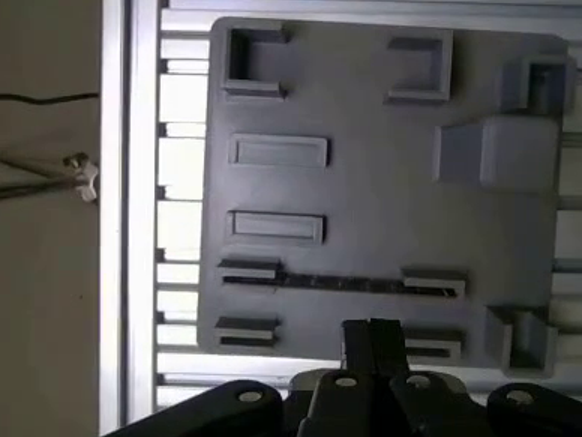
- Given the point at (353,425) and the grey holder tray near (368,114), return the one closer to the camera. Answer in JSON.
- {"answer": "point at (353,425)"}
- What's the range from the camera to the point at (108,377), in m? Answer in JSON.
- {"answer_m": 0.390}
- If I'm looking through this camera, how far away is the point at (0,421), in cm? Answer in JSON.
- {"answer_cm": 123.4}
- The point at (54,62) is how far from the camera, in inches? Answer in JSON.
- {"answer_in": 45.0}
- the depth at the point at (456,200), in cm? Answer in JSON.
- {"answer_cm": 35.7}
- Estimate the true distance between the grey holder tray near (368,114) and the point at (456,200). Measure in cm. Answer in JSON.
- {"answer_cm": 7.5}
